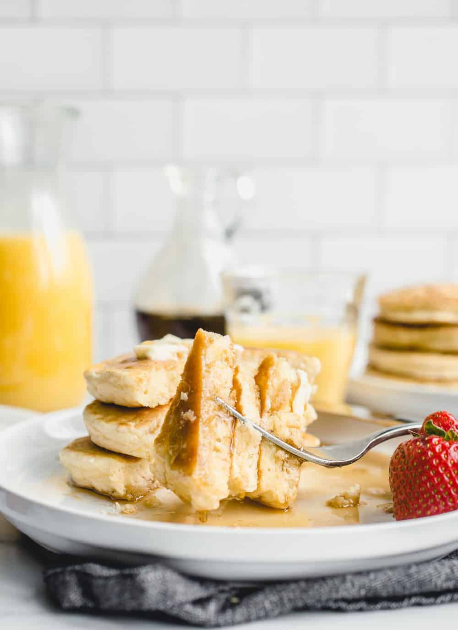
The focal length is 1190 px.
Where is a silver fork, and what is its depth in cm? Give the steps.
Location: (332, 451)
Opposite edges: (217, 402), (419, 428)
Size in pixels = √((419 - 217)² + (428 - 402)²) = 204 px
Actual size ≈ 10.4 cm
Depth = focal length × actual size / size in pixels = 1190 × 10.4 / 204 = 60.7 cm
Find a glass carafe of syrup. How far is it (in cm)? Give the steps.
Location: (193, 255)
Opposite edges: (168, 333), (218, 170)
Size in pixels = √((218 - 168)² + (333 - 170)²) = 170 px
Actual size ≈ 13.0 cm
Depth = focal length × actual size / size in pixels = 1190 × 13.0 / 170 = 91.0 cm
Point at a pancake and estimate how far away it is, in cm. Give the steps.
Location: (199, 426)
Opposite edges: (190, 503), (210, 332)
Size in pixels = √((210 - 190)² + (503 - 332)²) = 172 px
Actual size ≈ 7.8 cm
Depth = focal length × actual size / size in pixels = 1190 × 7.8 / 172 = 54.0 cm
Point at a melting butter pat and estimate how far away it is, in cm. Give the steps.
Location: (160, 348)
Opposite edges: (135, 352), (186, 346)
Size in pixels = √((186 - 135)² + (352 - 346)²) = 51 px
Actual size ≈ 2.7 cm
Depth = focal length × actual size / size in pixels = 1190 × 2.7 / 51 = 63.0 cm
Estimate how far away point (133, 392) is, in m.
0.590
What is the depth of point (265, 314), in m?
0.844
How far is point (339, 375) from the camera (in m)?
0.846
